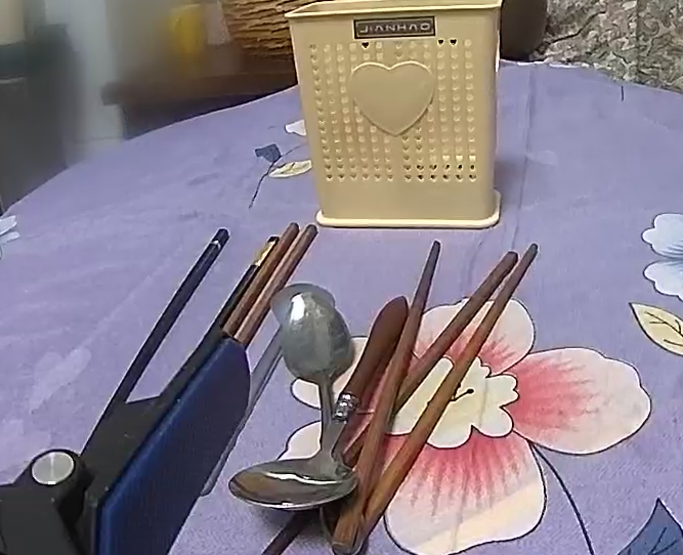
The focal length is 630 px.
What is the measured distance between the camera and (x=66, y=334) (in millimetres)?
365

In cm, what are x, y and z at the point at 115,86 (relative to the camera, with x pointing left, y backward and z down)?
(44.0, -109.6, -33.0)

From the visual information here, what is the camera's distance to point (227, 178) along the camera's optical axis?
1.832ft

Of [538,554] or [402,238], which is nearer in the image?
[538,554]

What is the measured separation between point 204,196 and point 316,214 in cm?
12.0

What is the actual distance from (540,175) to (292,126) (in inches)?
11.74

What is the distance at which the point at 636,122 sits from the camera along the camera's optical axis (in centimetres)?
56.5

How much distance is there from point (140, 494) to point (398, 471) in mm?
180

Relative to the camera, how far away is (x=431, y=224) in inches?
17.08

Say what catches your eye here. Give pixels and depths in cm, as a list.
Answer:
- wooden spoon (381, 338): 31.6 cm

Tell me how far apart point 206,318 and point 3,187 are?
2.936 ft

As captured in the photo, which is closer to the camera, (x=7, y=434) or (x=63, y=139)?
(x=7, y=434)

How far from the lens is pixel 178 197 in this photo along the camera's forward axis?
533 mm

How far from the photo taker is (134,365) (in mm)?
333

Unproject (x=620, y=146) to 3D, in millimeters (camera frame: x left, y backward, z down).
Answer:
(-250, -519, -115)

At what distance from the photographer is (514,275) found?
0.36 metres

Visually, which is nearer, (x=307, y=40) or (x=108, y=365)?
(x=108, y=365)

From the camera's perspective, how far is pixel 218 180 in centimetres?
55.6
